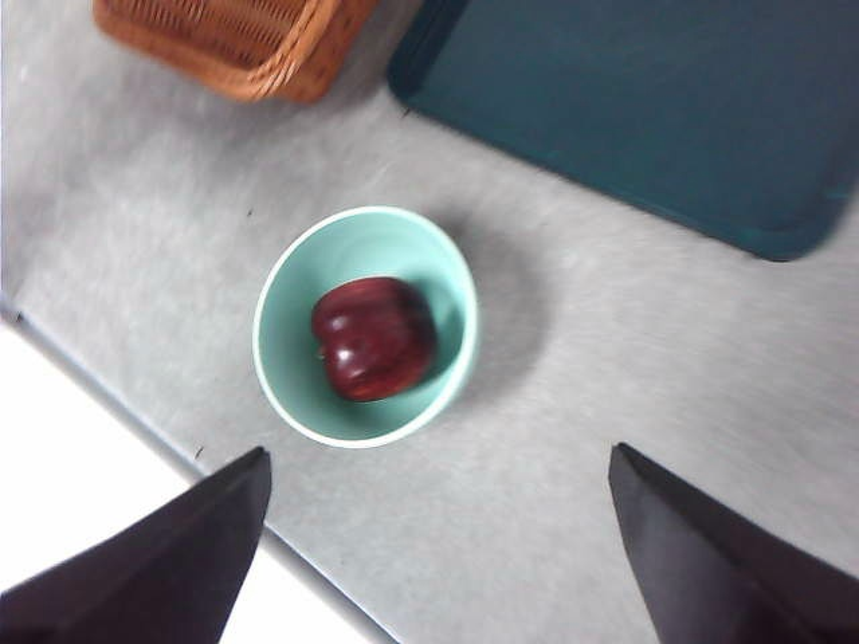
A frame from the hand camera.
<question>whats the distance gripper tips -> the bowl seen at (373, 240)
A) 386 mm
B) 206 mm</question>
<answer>B)</answer>
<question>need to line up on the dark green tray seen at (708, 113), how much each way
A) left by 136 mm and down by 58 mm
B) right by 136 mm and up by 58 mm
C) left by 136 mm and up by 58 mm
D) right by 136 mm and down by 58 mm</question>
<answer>B)</answer>
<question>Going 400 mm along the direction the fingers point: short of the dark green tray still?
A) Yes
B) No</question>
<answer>B)</answer>
